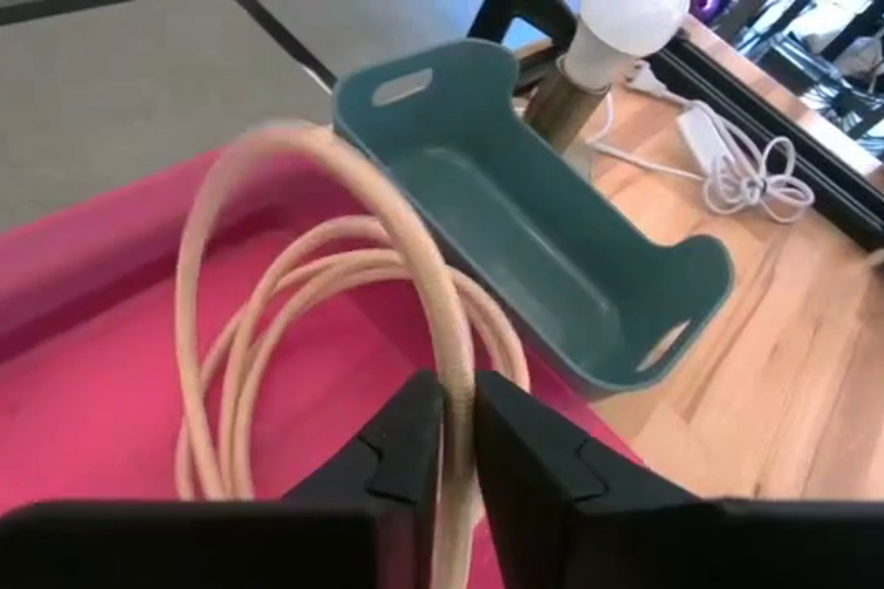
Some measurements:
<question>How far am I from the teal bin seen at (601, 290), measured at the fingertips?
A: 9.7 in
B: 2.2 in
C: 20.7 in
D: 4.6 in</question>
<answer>A: 9.7 in</answer>
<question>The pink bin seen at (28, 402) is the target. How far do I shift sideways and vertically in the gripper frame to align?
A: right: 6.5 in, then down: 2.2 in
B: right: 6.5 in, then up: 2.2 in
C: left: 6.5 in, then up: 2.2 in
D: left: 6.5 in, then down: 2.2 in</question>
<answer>D: left: 6.5 in, then down: 2.2 in</answer>
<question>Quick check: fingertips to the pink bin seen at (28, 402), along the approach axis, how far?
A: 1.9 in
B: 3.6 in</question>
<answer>B: 3.6 in</answer>
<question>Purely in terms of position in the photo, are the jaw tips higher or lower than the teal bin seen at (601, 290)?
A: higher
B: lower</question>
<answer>B: lower</answer>
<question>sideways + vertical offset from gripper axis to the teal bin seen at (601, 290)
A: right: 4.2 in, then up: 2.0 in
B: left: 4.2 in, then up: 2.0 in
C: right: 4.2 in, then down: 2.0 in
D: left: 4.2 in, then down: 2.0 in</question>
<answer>C: right: 4.2 in, then down: 2.0 in</answer>
